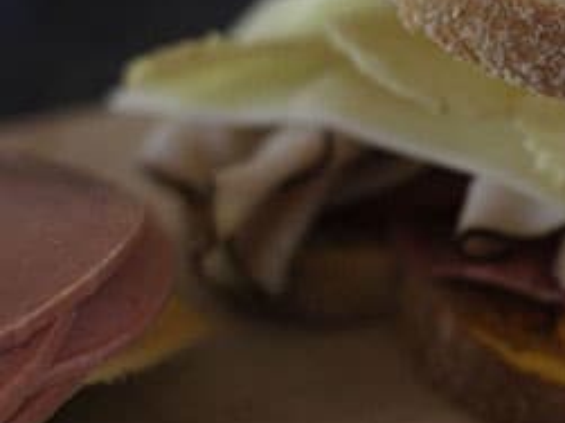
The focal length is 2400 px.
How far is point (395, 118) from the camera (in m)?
0.35
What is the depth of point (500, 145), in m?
0.34
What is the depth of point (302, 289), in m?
0.36
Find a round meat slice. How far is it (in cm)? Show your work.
Position in the image: (118, 309)
Opposite edges: (43, 388), (169, 239)
Apparent size = sqrt((169 - 43)^2 + (388 - 239)^2) = 195 px
Actual size ≈ 2.6 cm
Distance = focal length * actual size / apparent size = 2400 * 2.6 / 195 = 32.0 cm
